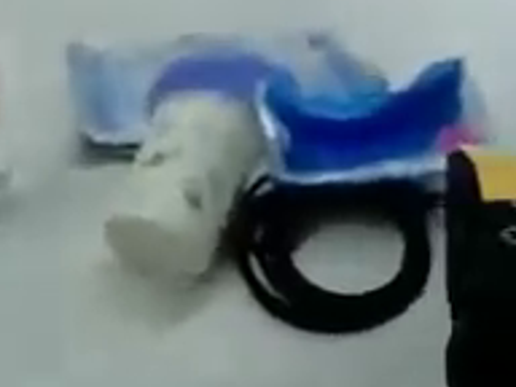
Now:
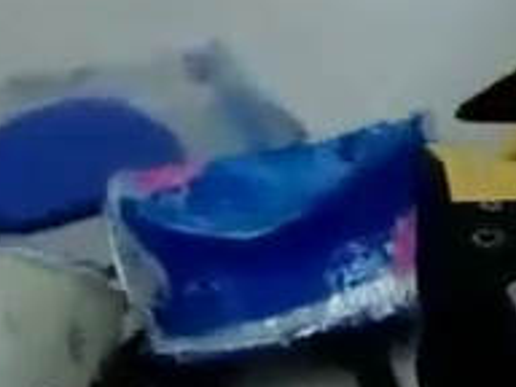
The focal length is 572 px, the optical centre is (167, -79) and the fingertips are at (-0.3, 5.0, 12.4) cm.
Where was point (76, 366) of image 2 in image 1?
[230, 174]
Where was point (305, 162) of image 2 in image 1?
[382, 90]
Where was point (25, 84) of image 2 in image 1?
[193, 40]
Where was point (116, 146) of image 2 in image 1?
[255, 79]
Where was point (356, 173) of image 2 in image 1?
[414, 90]
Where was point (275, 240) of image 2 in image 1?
[358, 125]
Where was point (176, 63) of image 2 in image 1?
[301, 37]
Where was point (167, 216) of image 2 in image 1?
[294, 99]
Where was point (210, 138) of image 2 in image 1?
[318, 79]
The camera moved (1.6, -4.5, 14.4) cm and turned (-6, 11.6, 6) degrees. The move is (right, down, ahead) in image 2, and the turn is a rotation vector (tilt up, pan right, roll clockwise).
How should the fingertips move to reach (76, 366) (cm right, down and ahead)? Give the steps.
Same point in image 1: (230, 174)
Lens distortion: too large to triangulate
Depth: about 13.4 cm
Right of the camera: about -2.8 cm
Down from the camera: about 13.6 cm
From the fingertips = (right, down, depth) - fingertips = (-2.8, 13.6, 13.4) - (-0.3, 5.0, 12.4) = (-2.5, 8.6, 1.0) cm
Would closing now pinch that exact spot? no
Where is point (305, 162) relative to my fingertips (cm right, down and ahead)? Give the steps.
Same point in image 1: (382, 90)
Lens distortion: large, but it has little effect on this depth
With the camera's turn undone = (382, 90) rotated by (6, -11.6, -6) degrees = (266, 4)
Shift in y = 4 - 162 = -158 px
Pixels from centre = 4 - (-79) = 83 px
Depth = (focal length * move down - pixels from centre * move ahead) / shift = (572 * (-4.5) - 83 * 14.4) / (-158) = (-2574 - 1195.2) / (-158) = -3769.2 / (-158) = 23.9 cm
Right of the camera: about 6.3 cm
Down from the camera: about 11.0 cm
From the fingertips = (right, down, depth) - fingertips = (6.3, 11.0, 23.9) - (-0.3, 5.0, 12.4) = (6.6, 6.0, 11.5) cm
Would closing now pinch that exact spot? no
